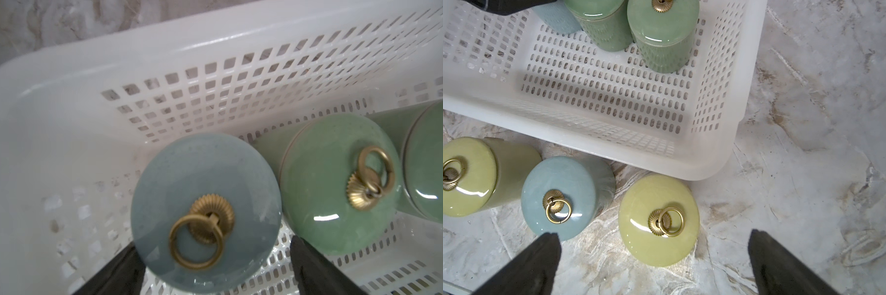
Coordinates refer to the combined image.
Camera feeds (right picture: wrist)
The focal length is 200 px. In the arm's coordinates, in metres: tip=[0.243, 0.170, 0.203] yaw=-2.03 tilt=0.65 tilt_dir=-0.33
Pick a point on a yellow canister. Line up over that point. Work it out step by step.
Yellow canister: at (658, 197)
Going straight down, the gripper lands at: (665, 205)
Offset right in the picture ≈ -0.007 m
Offset up in the picture ≈ 0.005 m
Picture right, in the arm's axes = (cos(yaw), sin(yaw)) = (cos(-2.03), sin(-2.03)) = (-0.443, -0.896)
Picture up, in the arm's axes = (-sin(yaw), cos(yaw)) = (0.896, -0.443)
Move = offset right × picture right + offset up × picture up = -0.007 × (-0.443, -0.896) + 0.005 × (0.896, -0.443) = (0.008, 0.004) m
Target = tip + move = (0.243, 0.170) + (0.008, 0.004) = (0.251, 0.174) m
Length of the move = √(0.008² + 0.004²) = 0.009 m
Already lined up (within 0.02 m)? 0.009 < 0.02, so yes
